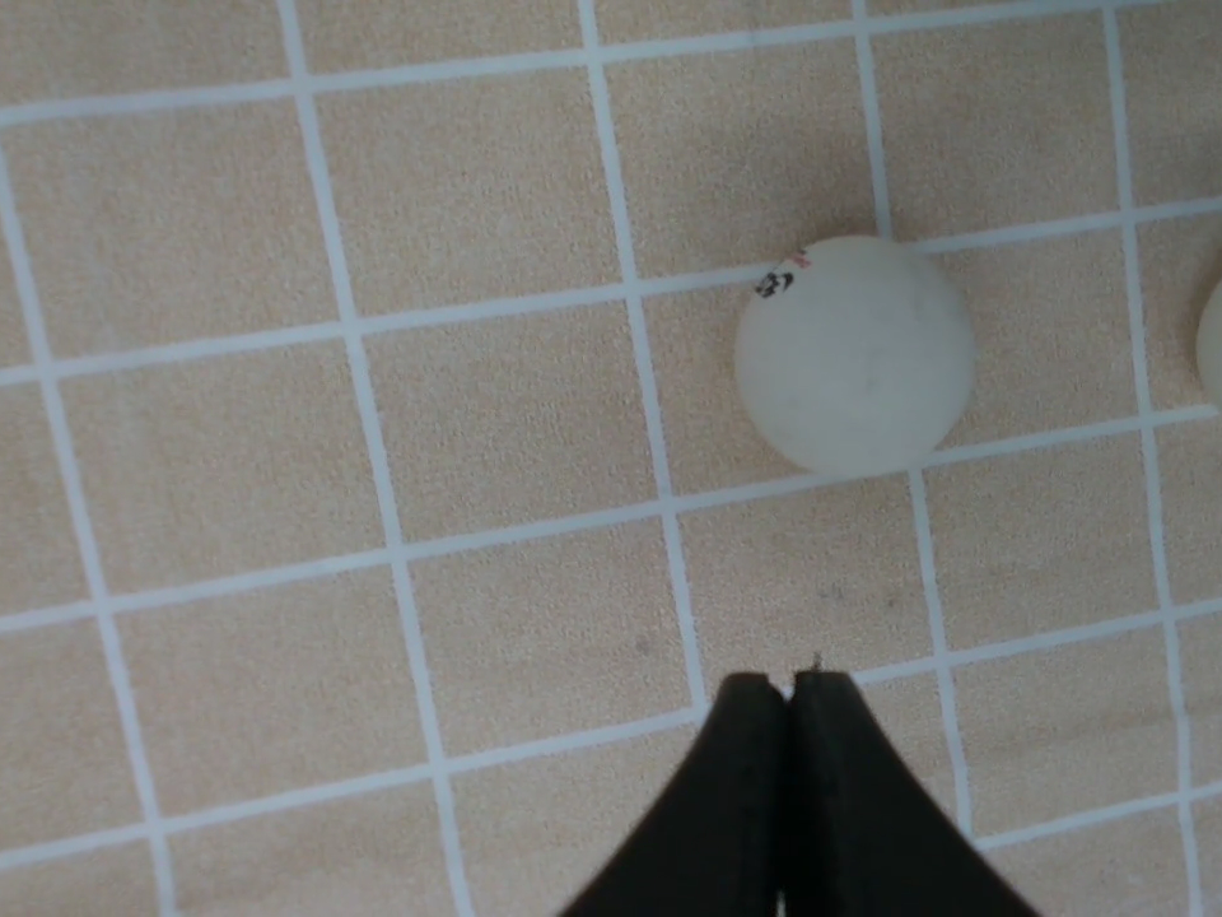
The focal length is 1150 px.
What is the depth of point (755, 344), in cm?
18.1
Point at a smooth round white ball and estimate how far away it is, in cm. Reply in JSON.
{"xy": [857, 333], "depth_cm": 17.3}
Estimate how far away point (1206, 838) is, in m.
0.237
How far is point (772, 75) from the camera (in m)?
0.201
